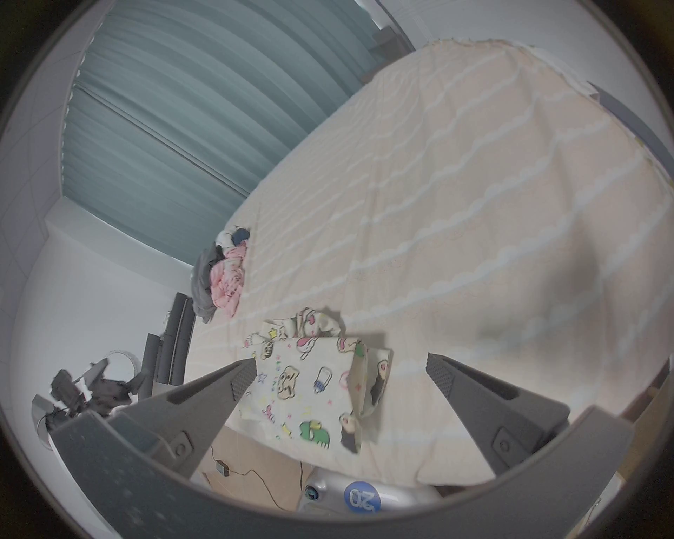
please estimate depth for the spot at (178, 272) about 81 in
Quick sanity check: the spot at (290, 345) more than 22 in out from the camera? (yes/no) no
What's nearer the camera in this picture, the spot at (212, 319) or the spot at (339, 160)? the spot at (339, 160)
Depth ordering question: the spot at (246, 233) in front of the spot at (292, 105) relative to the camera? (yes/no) yes
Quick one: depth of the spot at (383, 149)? about 14 in
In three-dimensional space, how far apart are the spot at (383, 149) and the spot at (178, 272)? about 114 in
